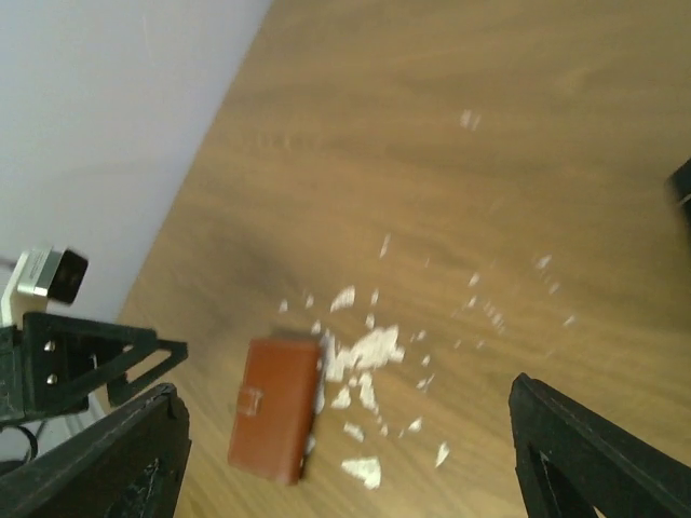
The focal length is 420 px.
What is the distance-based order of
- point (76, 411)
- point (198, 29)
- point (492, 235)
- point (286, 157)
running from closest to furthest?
1. point (492, 235)
2. point (76, 411)
3. point (286, 157)
4. point (198, 29)

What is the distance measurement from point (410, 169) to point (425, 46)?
0.441ft

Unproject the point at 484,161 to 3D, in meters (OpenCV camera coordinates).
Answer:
(0.101, -0.074, 0.312)

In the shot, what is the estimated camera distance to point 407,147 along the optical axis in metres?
0.367

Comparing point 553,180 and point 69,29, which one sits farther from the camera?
point 69,29

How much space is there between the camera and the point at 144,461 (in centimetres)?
7.4

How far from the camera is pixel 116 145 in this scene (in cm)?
61.9

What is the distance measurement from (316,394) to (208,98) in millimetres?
552

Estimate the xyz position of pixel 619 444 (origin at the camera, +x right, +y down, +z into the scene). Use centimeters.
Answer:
(4.1, 2.8, 6.4)

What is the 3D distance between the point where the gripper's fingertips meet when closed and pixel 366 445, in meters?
0.219

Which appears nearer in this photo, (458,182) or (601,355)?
(601,355)

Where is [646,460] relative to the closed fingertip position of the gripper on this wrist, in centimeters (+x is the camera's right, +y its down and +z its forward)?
(4.2, -0.4, -3.6)

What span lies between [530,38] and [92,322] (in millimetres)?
382

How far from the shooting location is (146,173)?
0.655m

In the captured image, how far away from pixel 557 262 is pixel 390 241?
0.129m

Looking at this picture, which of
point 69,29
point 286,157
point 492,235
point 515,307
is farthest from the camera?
point 69,29

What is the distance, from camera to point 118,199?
63.9cm

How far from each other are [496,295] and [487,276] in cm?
1.4

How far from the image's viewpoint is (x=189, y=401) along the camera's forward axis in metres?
0.442

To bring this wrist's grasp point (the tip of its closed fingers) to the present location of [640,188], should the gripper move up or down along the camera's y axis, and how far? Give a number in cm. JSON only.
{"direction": "up", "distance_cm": 7.4}

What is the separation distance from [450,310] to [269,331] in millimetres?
186

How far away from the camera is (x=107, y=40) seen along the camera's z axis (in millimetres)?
583

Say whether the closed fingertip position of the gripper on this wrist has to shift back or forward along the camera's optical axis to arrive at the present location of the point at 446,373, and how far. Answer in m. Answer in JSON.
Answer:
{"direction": "forward", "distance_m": 0.178}

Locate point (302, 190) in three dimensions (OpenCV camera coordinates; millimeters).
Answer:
(-46, -74, 443)

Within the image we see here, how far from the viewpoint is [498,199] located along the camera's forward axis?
0.294 metres

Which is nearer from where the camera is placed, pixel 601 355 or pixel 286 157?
pixel 601 355

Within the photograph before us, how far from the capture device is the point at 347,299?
35.2 cm
